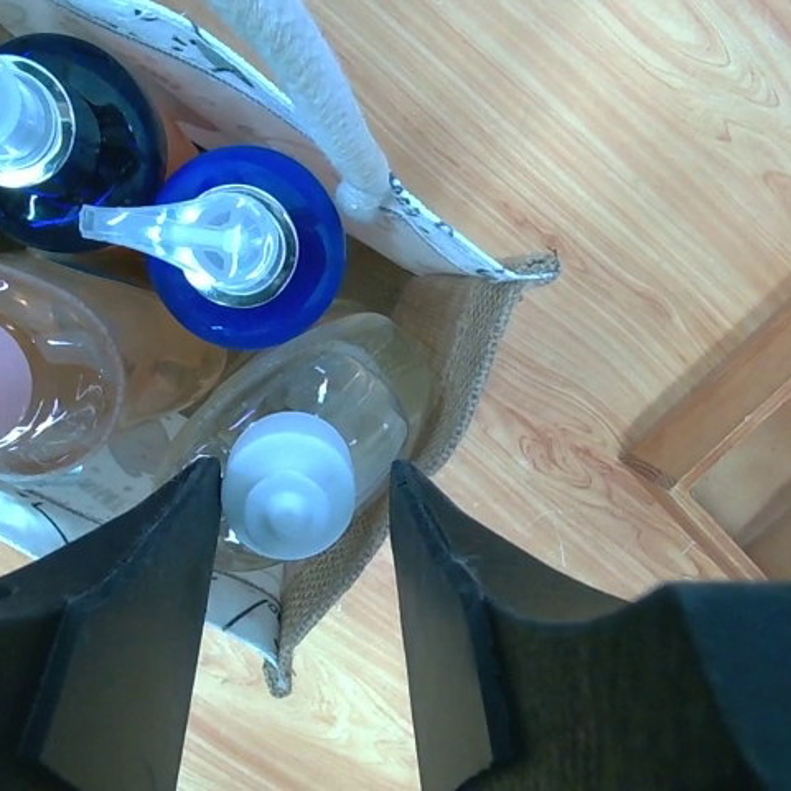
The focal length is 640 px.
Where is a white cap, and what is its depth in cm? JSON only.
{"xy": [290, 473], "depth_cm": 13.5}
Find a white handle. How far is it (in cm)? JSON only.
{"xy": [279, 28], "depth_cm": 8.8}
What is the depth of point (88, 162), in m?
0.157
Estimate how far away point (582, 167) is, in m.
0.306
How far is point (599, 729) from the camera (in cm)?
4.1
